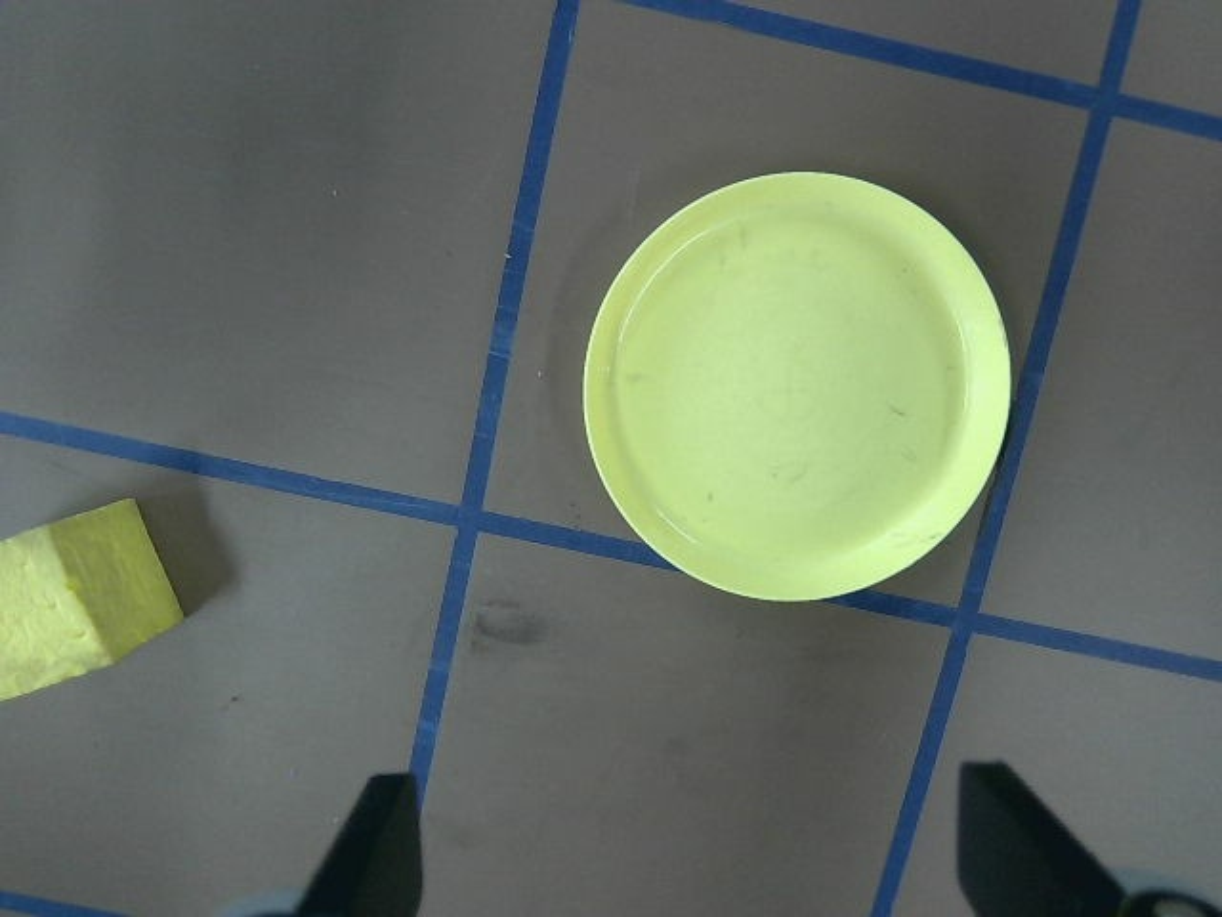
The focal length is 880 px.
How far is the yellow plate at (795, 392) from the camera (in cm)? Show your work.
Physical size: about 18.4 cm
Opposite edges: (797, 174), (797, 598)
Size in pixels = 598 - 174 = 424 px
Depth = focal length * physical size / size in pixels = 880 * 18.4 / 424 = 38.2 cm
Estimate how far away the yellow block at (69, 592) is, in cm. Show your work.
Physical size: about 6.0 cm
Opposite edges: (46, 526), (95, 667)
Size in pixels = sqrt((95 - 46)^2 + (667 - 526)^2) = 149 px
Depth = focal length * physical size / size in pixels = 880 * 6.0 / 149 = 35.4 cm
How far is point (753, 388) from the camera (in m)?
0.394
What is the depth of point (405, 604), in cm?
41.2
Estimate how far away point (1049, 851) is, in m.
0.117
